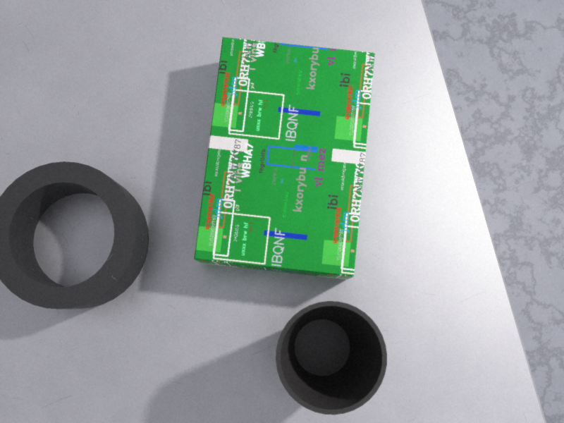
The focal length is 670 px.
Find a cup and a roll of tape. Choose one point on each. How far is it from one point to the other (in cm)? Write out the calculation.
Cup: at (331, 357), depth ≈ 51.0 cm
Roll of tape: at (27, 216), depth ≈ 50.5 cm
Gap across the image ≈ 25.5 cm
Depth gap = 51.0 − 50.5 = 0.5 cm
Straight-line distance = √(gap across the image² + depth gap²) = √(25.5² + 0.5²) = 25.5 cm
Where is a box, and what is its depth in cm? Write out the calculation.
Pixel: (285, 158)
Opposite edges: (273, 271), (298, 45)
Apparent size = √((298 − 273)² + (271 − 45)²) = 227 px
Physical size ≈ 16.9 cm
Depth = focal length × physical size / apparent size = 670 × 16.9 / 227 = 49.9 cm
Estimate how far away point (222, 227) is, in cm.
47.8
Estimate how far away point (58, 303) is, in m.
0.473
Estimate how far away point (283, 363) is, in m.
0.428
